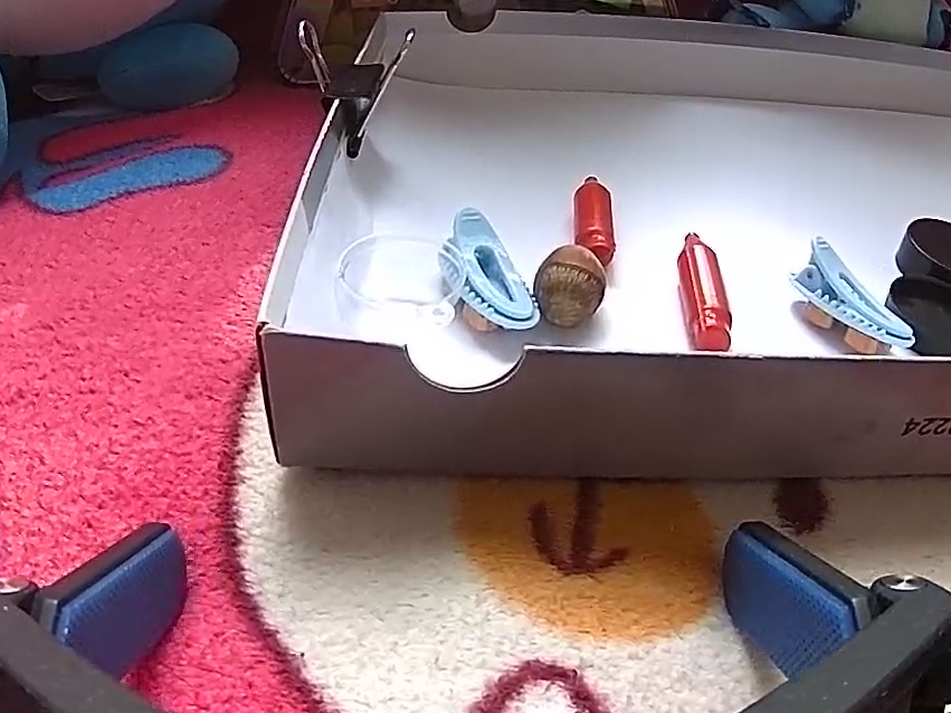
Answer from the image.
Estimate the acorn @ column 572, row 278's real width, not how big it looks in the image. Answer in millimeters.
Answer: It measures about 19mm.
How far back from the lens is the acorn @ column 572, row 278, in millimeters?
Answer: Approximately 195mm.
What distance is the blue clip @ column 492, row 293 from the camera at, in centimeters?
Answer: That's 19.7cm.
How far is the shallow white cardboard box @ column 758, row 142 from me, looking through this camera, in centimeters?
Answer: Looks like 29.7cm.
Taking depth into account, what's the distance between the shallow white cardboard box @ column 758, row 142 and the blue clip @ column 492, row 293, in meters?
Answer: It's about 0.159m.
